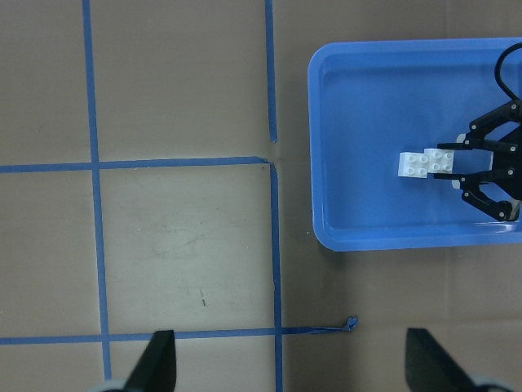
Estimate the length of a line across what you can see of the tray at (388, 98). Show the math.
Actual size ~ 26.5 cm
Edge pixels: (414, 41), (420, 247)
Size in the image = sqrt((420 - 414)**2 + (247 - 41)**2) = 206 px
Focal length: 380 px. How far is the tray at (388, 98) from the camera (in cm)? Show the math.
Depth = focal length * actual size / size in the image = 380 * 26.5 / 206 = 48.9 cm
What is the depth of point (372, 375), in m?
0.538
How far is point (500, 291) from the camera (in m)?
0.533
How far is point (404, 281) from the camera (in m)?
0.529
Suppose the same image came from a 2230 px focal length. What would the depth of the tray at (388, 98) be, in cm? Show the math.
Depth = focal length * actual size / size in the image = 2230 * 26.5 / 206 = 286.9 cm
